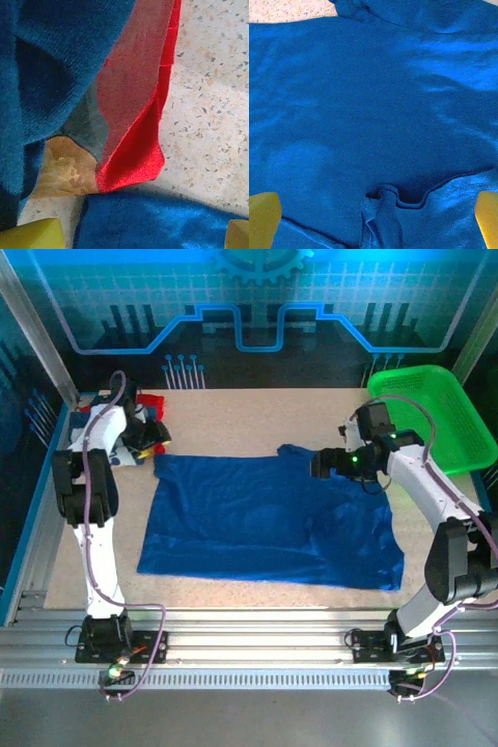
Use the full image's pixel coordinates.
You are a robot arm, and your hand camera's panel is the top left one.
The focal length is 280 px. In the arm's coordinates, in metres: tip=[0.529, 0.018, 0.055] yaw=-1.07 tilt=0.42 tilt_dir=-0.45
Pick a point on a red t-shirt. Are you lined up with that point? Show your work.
Red t-shirt: pixel (138, 104)
Spot straight below the gripper: (117, 187)
Error right in the picture: about 0.004 m
Error up in the picture: about 0.041 m
Picture right, in the arm's axes = (cos(yaw), sin(yaw)) = (cos(-1.07), sin(-1.07)) = (0.480, -0.877)
Picture up, in the arm's axes = (-sin(yaw), cos(yaw)) = (0.877, 0.480)
Move = error right * picture right + error up * picture up = 0.004 * (0.480, -0.877) + 0.041 * (0.877, 0.480) = (0.038, 0.016) m
New position = tip + move = (0.529, 0.018) + (0.038, 0.016) = (0.567, 0.034) m
Distance to move = sqrt(0.038^2 + 0.016^2) = 0.041 m
Lined up (within 0.02 m)? 0.041 >= 0.02, so no
